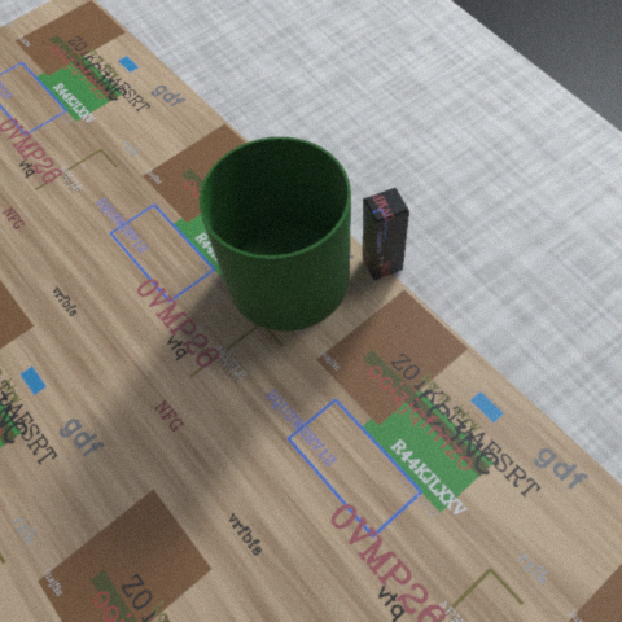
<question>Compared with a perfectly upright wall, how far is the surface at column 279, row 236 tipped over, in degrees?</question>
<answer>90</answer>
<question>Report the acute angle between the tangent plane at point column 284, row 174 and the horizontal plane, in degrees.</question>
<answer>89</answer>
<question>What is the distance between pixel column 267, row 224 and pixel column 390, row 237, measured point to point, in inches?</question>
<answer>3</answer>
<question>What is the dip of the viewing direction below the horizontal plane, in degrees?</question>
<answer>61</answer>
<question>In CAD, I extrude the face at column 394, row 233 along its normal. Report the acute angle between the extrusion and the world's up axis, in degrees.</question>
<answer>90</answer>
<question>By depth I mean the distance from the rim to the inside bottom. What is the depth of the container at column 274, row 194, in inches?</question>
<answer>3</answer>
